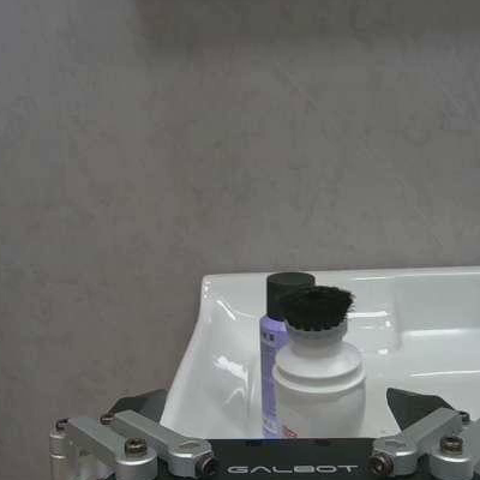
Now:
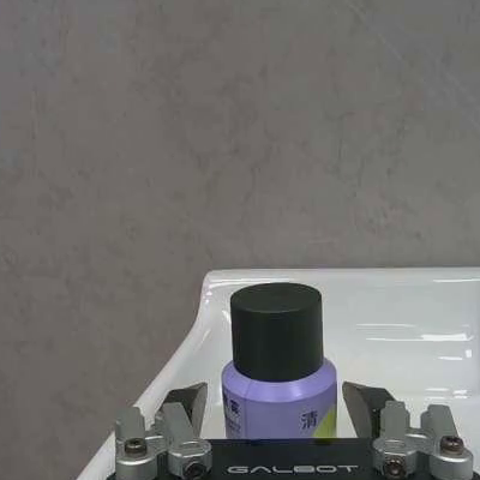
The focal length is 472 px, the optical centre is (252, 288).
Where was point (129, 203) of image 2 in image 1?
[141, 225]
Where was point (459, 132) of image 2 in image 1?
[376, 179]
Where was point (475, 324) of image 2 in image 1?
[392, 307]
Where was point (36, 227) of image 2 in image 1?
[62, 244]
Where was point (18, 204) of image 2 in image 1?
[48, 226]
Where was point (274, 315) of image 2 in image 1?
[292, 288]
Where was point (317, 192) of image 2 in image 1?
[282, 218]
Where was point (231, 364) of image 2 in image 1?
[264, 318]
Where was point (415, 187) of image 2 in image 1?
[349, 215]
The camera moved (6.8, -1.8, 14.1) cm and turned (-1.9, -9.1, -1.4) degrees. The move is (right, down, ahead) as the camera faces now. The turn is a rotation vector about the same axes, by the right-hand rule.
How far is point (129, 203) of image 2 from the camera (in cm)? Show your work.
Same point in image 1: (141, 225)
Lens distortion: small
Corrected for the turn = (141, 225) rotated by (1.9, 9.1, 1.4) degrees = (219, 209)
Parallax in x = 219 - 129 = 90 px
Pixels from centre = 219 - 252 = -33 px
Depth = (focal length · move right - pixels from centre · move ahead) / parallax = (472 · 6.8 - (-33) · 14.1) / 90 = (3209.6 - (-465.3)) / 90 = 3674.9 / 90 = 40.8 cm
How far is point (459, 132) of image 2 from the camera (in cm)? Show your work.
Same point in image 1: (376, 179)
Lens distortion: small
Corrected for the turn = (376, 179) rotated by (1.9, 9.1, 1.4) degrees = (465, 160)
Parallax in y = 160 - 132 = 28 px
Pixels from centre = 160 - 288 = -128 px
Depth = (focal length · move down - pixels from centre · move ahead) / parallax = (472 · (-1.8) - (-128) · 14.1) / 28 = (-849.6 - (-1804.8)) / 28 = 955.2 / 28 = 34.1 cm
